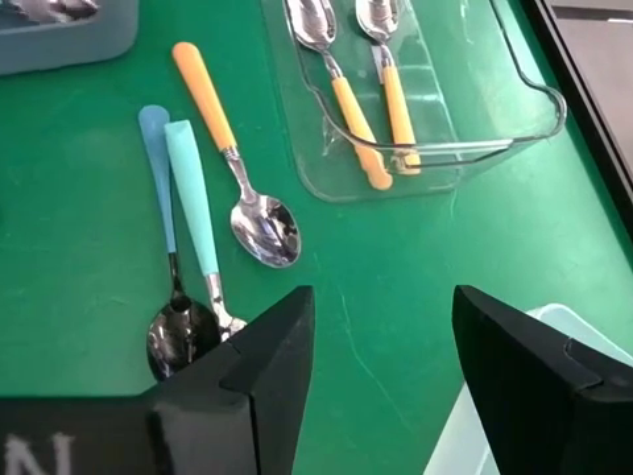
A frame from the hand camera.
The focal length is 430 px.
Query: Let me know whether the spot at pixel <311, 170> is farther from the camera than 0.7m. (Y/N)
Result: N
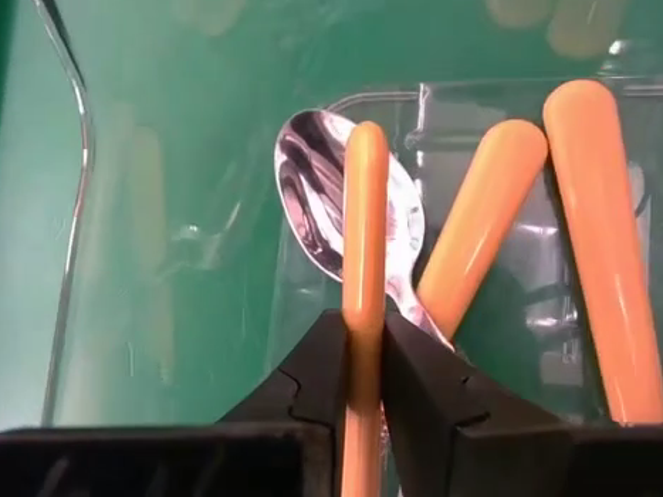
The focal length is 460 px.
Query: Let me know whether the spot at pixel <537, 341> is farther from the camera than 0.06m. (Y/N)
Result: Y
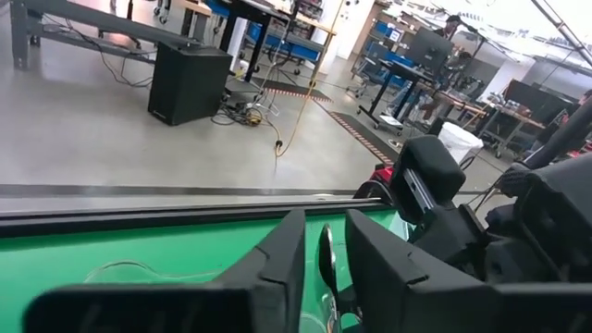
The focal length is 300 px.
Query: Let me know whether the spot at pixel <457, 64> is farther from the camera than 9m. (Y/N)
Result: N
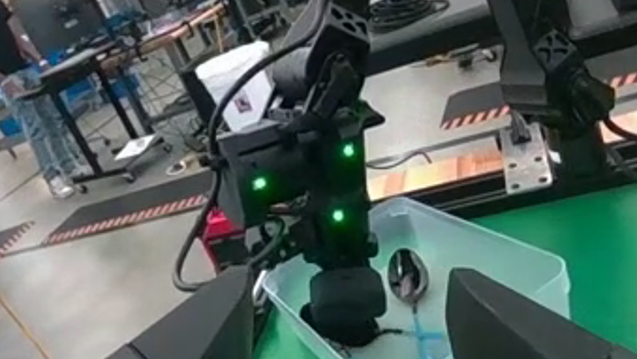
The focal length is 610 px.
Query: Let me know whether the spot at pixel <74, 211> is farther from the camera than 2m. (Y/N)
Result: Y
